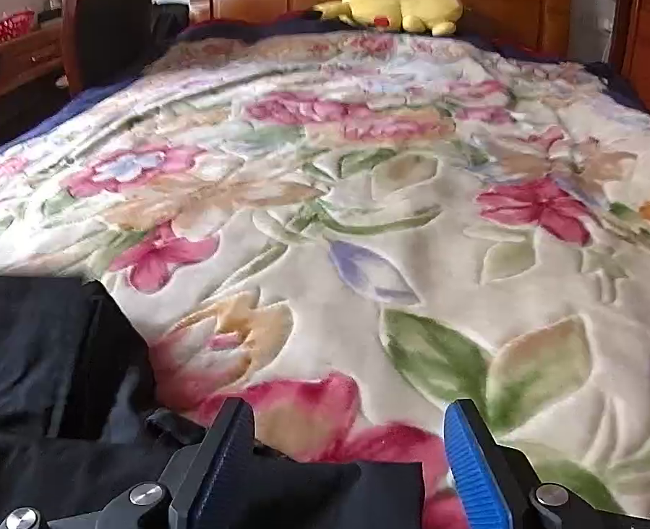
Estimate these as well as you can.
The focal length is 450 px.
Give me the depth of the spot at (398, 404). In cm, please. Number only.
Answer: 26.8
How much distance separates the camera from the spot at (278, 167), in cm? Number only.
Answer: 55.9
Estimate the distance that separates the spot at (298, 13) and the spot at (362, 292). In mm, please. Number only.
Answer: 1381
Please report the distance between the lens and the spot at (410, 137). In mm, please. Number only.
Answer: 642
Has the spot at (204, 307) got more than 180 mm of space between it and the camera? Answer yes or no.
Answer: yes
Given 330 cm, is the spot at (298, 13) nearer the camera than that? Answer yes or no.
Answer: yes
